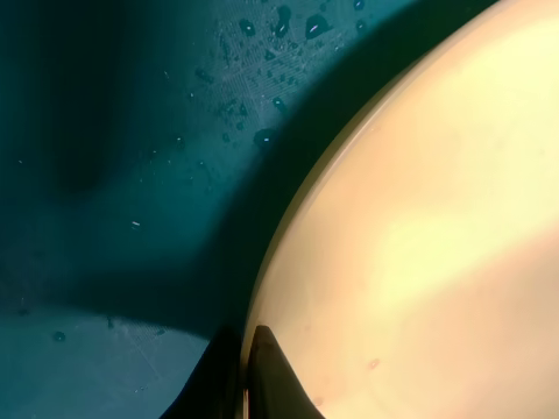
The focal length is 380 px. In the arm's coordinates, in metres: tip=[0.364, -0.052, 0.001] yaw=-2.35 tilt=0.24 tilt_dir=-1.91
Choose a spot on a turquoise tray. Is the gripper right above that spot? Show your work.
Turquoise tray: pixel (264, 47)
Going straight down, the gripper lands at: (236, 335)
Error right in the image ~ 0.006 m
Error up in the image ~ 0.069 m
Image right, in the arm's axes = (cos(yaw), sin(yaw)) = (cos(-2.35), sin(-2.35)) = (-0.703, -0.711)
Image up, in the arm's axes = (-sin(yaw), cos(yaw)) = (0.711, -0.703)
Move = error right * image right + error up * image up = 0.006 * (-0.703, -0.711) + 0.069 * (0.711, -0.703) = (0.045, -0.053) m
New position = tip + move = (0.364, -0.052) + (0.045, -0.053) = (0.409, -0.105) m
Distance to move = sqrt(0.045**2 + (-0.053)**2) = 0.070 m
Lined up (within 0.02 m)? 0.070 >= 0.02, so no
